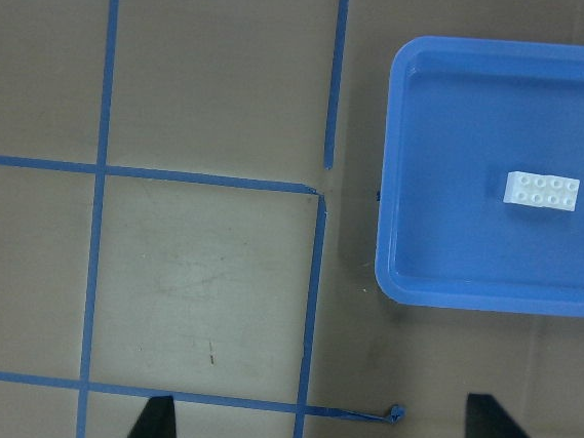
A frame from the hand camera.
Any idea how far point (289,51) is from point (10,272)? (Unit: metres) 0.386 meters
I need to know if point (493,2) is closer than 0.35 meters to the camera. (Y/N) N
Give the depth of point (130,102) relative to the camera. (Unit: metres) 0.507 meters
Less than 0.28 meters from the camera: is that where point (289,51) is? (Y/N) N
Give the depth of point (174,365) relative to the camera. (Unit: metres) 0.517 meters
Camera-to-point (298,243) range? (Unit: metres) 0.508 meters
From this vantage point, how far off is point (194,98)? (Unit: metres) 0.505 meters
